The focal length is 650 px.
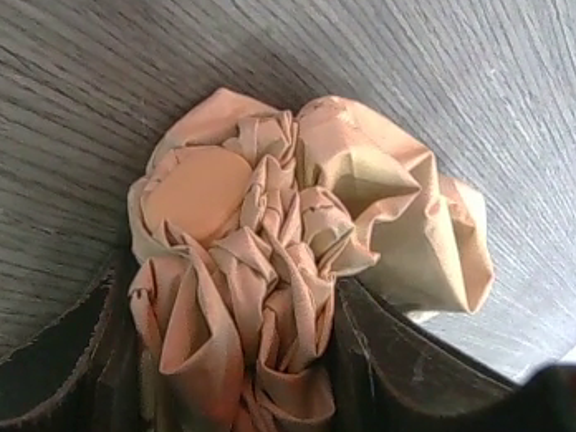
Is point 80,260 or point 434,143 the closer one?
point 80,260

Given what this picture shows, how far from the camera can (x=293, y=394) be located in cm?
10.9

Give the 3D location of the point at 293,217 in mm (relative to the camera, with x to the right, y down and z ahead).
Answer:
(1, 0, 119)

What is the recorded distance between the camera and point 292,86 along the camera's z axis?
0.473 feet

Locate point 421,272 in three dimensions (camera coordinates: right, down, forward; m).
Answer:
(0.030, 0.013, 0.152)

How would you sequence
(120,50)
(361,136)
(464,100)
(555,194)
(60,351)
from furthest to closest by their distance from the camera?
(555,194), (464,100), (361,136), (120,50), (60,351)

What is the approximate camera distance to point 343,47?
0.146 m

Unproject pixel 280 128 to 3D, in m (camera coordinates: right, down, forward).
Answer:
(-0.002, -0.017, 0.126)

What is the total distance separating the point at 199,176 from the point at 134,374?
0.122 feet

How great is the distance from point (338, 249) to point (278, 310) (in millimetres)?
20

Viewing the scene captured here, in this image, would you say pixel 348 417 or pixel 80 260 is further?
pixel 80 260

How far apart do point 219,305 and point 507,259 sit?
0.259 m

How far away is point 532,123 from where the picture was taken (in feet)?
0.784

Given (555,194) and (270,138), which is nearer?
(270,138)

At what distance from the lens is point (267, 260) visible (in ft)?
0.378

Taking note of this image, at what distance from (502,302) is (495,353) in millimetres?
101

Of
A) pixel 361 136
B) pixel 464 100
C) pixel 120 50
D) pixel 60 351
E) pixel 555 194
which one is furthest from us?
pixel 555 194

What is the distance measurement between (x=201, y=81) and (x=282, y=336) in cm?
5.2

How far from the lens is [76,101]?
111mm

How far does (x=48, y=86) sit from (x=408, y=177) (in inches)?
2.94

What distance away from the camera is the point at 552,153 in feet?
0.891

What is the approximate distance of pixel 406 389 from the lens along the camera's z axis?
7.6 cm

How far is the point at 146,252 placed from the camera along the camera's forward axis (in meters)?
0.118
